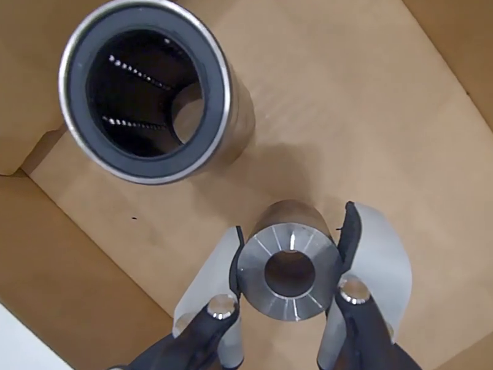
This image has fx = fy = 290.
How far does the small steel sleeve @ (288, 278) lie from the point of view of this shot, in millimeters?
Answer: About 109 mm from the camera.
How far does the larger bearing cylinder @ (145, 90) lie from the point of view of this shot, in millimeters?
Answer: About 111 mm from the camera.
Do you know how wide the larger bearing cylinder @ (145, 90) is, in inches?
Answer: Probably around 2 in.
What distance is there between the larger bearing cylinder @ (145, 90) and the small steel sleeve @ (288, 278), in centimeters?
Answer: Around 9 cm.
